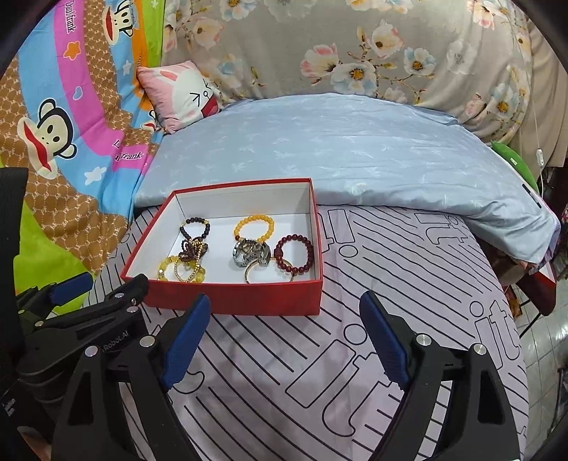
If you measured straight from the spot at pixel x=294, y=312 to the spot at pixel x=242, y=384 with a ruler, what would you get? 9.4 cm
The spot at pixel x=129, y=288 or the spot at pixel x=189, y=320, farther from camera? The spot at pixel x=129, y=288
If I'm looking through this camera, how far away is the spot at pixel x=281, y=205? 34.6 cm
distance the spot at pixel x=189, y=320 and the spot at pixel x=455, y=301 29.1 cm
Find the depth of the spot at pixel x=242, y=384. 17.7 cm
Which lies at the greater depth: the spot at pixel x=237, y=379 or the spot at pixel x=294, y=312? The spot at pixel x=294, y=312
